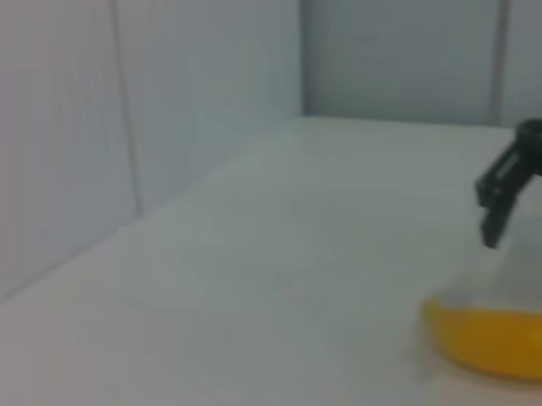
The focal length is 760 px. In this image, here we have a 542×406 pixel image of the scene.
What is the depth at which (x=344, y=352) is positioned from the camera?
46.0cm

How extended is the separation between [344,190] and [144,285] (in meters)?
0.232

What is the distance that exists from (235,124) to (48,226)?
28.7 cm

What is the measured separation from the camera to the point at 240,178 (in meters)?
0.758

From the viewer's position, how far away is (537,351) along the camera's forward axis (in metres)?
0.411

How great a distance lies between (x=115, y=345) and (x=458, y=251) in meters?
0.262

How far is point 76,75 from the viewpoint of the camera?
0.576 m

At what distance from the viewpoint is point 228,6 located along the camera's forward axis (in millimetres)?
762

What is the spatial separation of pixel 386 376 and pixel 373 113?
54.7cm

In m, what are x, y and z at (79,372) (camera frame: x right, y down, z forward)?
(-0.115, 0.103, 0.460)

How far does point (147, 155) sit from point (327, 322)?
0.258m

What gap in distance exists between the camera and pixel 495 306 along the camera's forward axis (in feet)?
1.631

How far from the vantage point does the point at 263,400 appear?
42.2 centimetres

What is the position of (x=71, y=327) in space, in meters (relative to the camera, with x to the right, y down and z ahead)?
(-0.133, 0.084, 0.509)

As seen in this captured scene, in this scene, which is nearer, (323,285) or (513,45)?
(323,285)

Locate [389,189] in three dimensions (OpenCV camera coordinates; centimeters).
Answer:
(11.0, -1.3, 70.5)

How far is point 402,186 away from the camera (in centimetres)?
70.6

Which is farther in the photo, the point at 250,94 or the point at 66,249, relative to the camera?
the point at 250,94

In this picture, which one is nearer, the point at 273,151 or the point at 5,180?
the point at 5,180

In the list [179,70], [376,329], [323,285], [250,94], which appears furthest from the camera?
[250,94]

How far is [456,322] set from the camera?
447 millimetres

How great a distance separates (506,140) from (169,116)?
0.359 metres

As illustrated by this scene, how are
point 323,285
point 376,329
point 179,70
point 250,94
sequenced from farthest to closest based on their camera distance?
point 250,94, point 179,70, point 323,285, point 376,329
